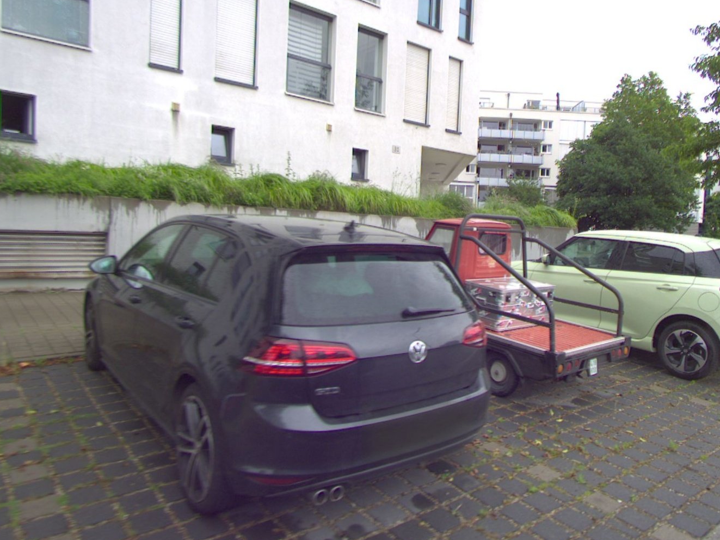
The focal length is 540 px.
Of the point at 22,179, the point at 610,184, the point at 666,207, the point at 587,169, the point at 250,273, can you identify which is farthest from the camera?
the point at 666,207

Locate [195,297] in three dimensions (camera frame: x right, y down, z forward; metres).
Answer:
(-0.91, 0.15, 3.11)

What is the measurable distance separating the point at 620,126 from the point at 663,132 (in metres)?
3.56

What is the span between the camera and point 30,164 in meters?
8.95

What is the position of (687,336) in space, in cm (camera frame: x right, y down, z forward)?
(370, 72, 586)

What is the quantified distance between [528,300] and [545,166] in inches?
2459

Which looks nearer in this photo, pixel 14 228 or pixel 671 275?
pixel 671 275

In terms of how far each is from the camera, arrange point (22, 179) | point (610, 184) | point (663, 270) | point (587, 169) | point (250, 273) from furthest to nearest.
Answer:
point (587, 169), point (610, 184), point (22, 179), point (663, 270), point (250, 273)

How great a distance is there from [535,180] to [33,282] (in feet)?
186

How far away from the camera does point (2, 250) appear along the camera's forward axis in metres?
8.14

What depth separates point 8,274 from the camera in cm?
812

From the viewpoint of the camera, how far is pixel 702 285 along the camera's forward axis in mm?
5422

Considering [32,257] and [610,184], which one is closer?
[32,257]

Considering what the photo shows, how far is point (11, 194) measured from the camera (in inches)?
310

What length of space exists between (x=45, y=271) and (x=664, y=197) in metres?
42.0

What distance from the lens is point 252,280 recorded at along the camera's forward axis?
2.72 metres

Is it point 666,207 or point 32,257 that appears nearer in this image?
point 32,257

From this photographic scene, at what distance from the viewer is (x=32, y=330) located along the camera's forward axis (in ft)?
19.5

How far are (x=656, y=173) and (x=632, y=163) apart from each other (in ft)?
7.24

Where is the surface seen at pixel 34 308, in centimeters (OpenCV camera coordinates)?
(-400, 45, 707)

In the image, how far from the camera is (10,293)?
7.98 metres

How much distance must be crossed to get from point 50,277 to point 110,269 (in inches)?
198

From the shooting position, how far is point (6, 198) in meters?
7.90
